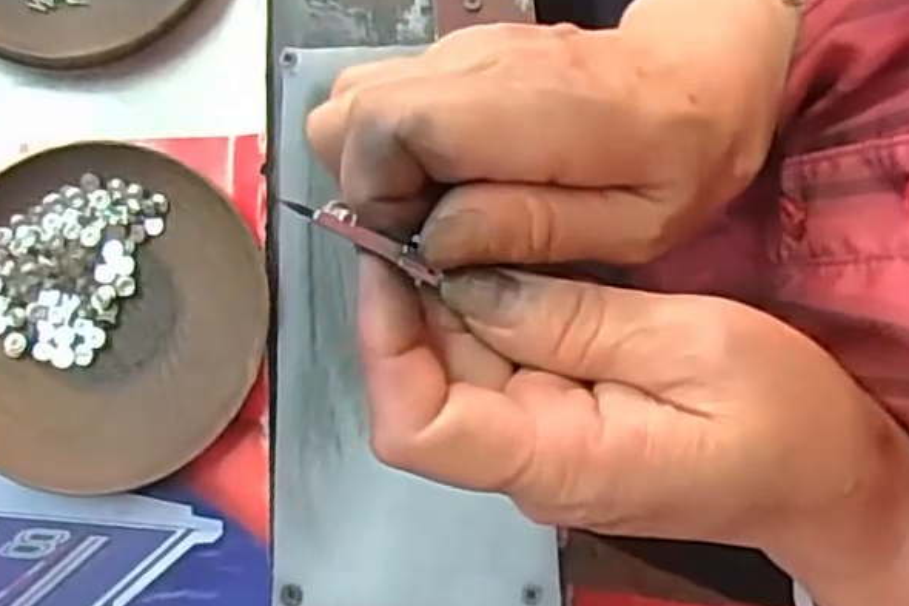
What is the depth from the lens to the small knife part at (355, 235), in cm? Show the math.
Edges: (283, 198), (437, 287)
Actual size across the view ≈ 3.9 cm
Size in the image = sqrt((437 - 283)^2 + (287 - 198)^2) = 178 px
Focal length ≈ 920 px
Depth = focal length * actual size / size in the image = 920 * 3.9 / 178 = 20.2 cm
